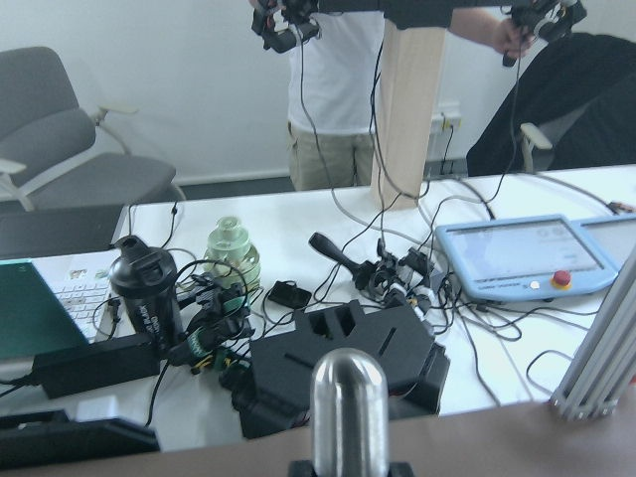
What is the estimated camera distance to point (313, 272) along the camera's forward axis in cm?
92.3

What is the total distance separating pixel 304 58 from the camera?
4.121ft

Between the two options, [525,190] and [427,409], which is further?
[525,190]

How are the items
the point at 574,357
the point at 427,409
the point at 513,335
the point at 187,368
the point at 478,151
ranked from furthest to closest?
the point at 478,151 > the point at 513,335 > the point at 187,368 > the point at 427,409 > the point at 574,357

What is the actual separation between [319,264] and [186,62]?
1535mm

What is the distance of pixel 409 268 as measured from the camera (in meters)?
0.86

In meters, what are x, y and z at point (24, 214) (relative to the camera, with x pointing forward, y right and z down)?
(1.046, -0.667, -0.061)

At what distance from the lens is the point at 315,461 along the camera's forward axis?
14.8cm

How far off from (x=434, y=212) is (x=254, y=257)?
0.47m

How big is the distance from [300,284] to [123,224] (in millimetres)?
456

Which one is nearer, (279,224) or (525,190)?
(279,224)

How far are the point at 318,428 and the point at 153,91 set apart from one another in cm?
224.7

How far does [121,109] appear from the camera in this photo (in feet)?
6.18

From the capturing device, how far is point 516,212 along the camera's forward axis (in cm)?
108.0

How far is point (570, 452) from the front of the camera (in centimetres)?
52.6

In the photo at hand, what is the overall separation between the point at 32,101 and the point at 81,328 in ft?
4.42

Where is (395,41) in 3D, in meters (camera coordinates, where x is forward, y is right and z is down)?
(0.878, 0.145, -0.380)

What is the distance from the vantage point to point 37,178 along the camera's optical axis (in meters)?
1.84

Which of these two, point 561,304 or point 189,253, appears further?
point 189,253

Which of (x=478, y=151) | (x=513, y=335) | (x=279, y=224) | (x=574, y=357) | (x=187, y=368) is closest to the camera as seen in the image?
(x=574, y=357)

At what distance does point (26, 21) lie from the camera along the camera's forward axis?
1861 millimetres

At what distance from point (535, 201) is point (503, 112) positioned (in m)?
0.84

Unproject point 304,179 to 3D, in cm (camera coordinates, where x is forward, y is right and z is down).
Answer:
(146.1, -4.4, -19.6)
